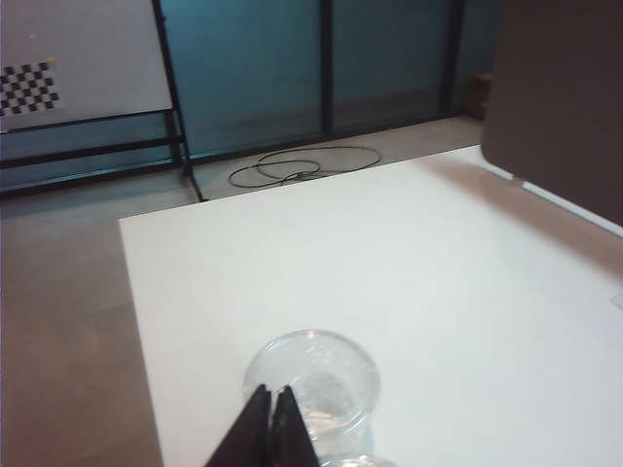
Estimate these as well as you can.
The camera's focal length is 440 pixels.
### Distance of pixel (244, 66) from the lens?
253.8 cm or so.

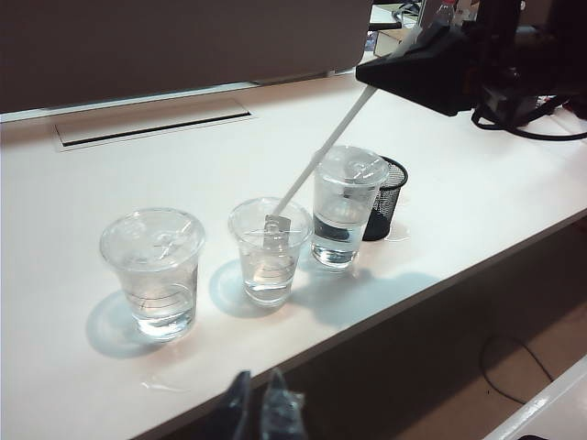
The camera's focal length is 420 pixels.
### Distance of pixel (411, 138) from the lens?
91.4 cm or so.

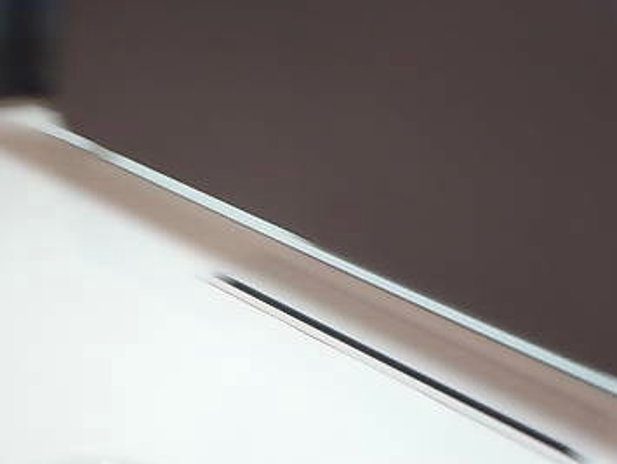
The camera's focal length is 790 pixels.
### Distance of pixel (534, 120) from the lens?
73.0 cm or so.

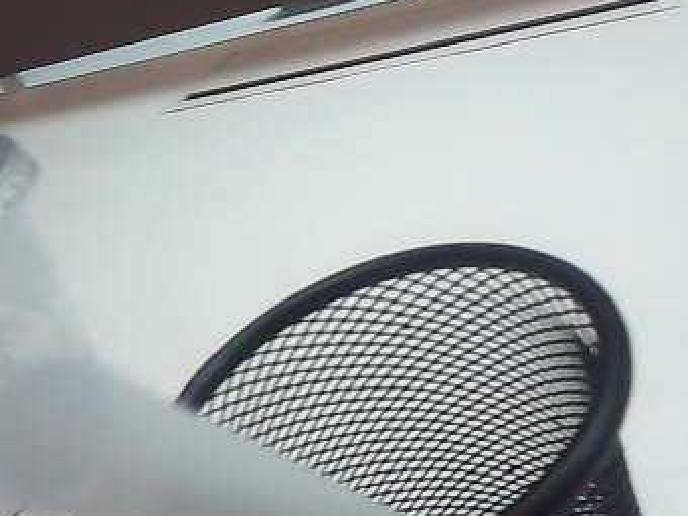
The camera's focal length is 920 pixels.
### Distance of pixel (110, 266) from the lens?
50.9 cm or so.

